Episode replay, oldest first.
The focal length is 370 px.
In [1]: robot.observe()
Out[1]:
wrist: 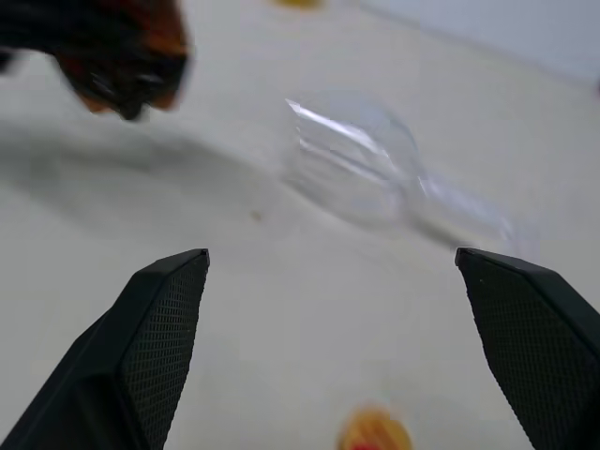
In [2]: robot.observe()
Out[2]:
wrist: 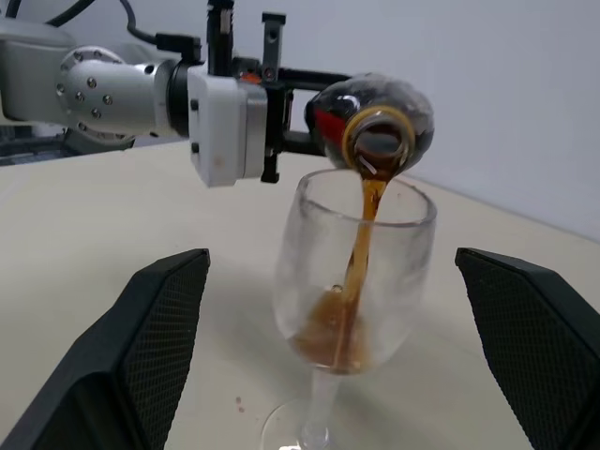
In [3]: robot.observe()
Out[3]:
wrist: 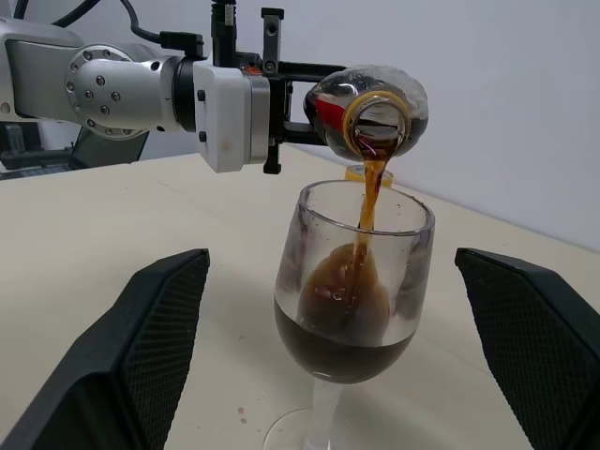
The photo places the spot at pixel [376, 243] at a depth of 14.3 centimeters.
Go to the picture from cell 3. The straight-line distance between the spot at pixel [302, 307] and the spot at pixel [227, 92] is 11.0 centimeters.
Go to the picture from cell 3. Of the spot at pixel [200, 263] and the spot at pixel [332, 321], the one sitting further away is the spot at pixel [332, 321].
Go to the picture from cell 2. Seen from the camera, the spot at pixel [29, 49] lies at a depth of 20.5 centimeters.
